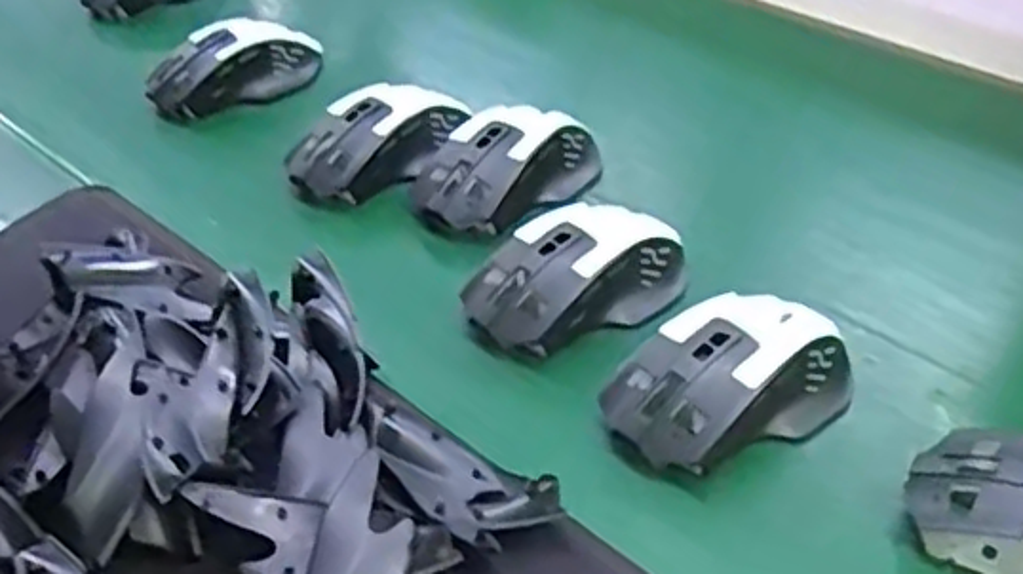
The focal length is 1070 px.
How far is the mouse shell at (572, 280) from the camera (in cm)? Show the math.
Opposite edges: (464, 313), (681, 238)
Physical span ≈ 11.1 cm
Apparent span = √((681 - 464)² + (313 - 238)²) = 230 px
Depth = focal length × physical span / apparent span = 1070 × 11.1 / 230 = 51.6 cm
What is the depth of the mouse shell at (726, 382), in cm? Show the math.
Opposite edges: (603, 423), (844, 340)
Physical span ≈ 10.6 cm
Apparent span = √((844 - 603)² + (423 - 340)²) = 255 px
Depth = focal length × physical span / apparent span = 1070 × 10.6 / 255 = 44.5 cm
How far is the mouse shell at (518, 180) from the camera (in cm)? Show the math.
Opposite edges: (414, 208), (586, 126)
Physical span ≈ 10.5 cm
Apparent span = √((586 - 414)² + (208 - 126)²) = 191 px
Depth = focal length × physical span / apparent span = 1070 × 10.5 / 191 = 58.8 cm
